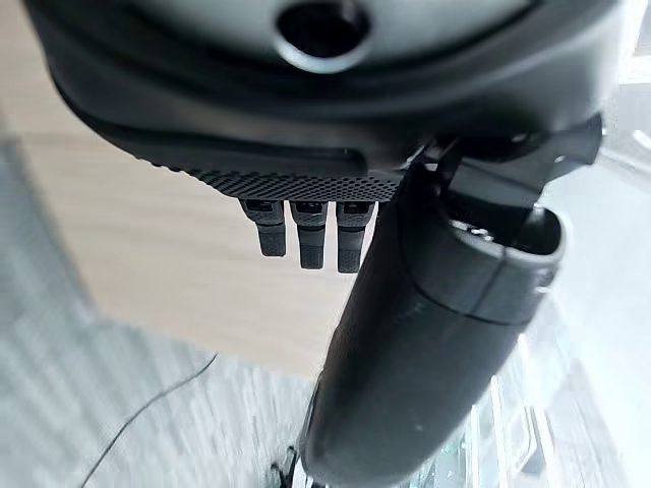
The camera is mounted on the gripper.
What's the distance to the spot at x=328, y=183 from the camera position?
About 8.7 centimeters
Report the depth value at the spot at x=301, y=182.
About 8.3 centimeters
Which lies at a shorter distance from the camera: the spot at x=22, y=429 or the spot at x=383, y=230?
The spot at x=383, y=230
